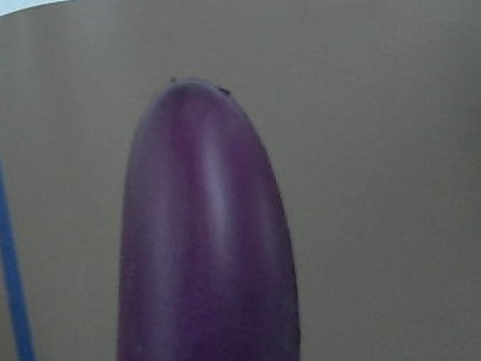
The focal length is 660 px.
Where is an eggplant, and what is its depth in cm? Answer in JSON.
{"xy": [209, 309], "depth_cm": 11.1}
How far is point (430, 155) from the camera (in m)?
0.364
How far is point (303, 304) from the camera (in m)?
0.362
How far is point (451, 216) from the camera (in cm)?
36.0
